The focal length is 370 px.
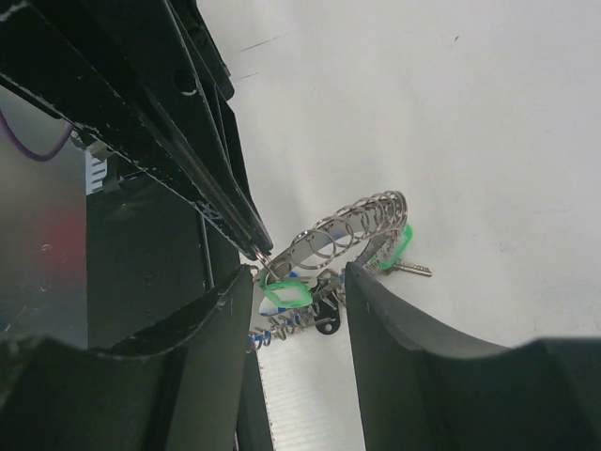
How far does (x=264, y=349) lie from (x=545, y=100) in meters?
0.343

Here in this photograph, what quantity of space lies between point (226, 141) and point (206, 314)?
0.092 m

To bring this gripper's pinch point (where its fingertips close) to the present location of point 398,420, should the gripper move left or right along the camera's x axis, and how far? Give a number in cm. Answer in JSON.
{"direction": "right", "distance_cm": 2.1}

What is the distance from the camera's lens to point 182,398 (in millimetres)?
64

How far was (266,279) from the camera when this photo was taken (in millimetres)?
178

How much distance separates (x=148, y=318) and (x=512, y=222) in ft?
1.113

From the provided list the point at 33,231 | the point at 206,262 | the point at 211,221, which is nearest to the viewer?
the point at 211,221

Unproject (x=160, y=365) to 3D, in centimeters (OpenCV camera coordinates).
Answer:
(-2.1, 2.0, 5.4)

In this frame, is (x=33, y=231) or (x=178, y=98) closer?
(x=178, y=98)

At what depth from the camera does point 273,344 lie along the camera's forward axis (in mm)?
321

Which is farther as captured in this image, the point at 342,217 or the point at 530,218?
the point at 530,218

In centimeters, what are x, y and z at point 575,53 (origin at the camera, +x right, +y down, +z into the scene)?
(25.9, -16.8, 34.4)

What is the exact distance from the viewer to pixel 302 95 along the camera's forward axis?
15.51 inches

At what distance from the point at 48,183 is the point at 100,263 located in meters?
0.137

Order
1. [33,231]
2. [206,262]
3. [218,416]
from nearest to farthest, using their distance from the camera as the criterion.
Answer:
[218,416] → [206,262] → [33,231]

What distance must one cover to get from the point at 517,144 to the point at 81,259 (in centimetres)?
44.5

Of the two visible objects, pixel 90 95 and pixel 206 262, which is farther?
pixel 206 262

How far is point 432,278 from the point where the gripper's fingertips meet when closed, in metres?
0.197

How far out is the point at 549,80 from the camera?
1.118 ft

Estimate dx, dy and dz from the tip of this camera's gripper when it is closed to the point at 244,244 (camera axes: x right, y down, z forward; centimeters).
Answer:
(-2.4, -1.1, 1.2)

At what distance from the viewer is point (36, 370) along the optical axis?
0.034m

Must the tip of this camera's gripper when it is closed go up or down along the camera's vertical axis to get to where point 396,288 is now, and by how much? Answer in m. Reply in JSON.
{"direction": "down", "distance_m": 0.032}

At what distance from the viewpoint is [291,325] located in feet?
1.047

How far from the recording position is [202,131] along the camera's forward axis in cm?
13.6

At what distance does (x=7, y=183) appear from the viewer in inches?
17.47

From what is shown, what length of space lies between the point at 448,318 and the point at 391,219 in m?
0.145

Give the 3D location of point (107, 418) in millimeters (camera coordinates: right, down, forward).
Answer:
(-25, 24, 46)
